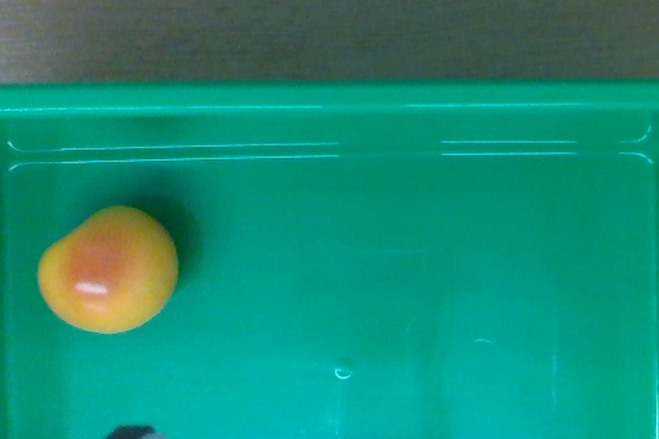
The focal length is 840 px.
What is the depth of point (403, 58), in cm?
45.6
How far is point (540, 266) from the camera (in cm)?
45.5
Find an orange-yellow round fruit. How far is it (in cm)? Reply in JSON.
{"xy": [108, 274], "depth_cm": 39.0}
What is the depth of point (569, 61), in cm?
46.1
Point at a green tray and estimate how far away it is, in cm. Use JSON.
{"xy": [551, 270], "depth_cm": 45.6}
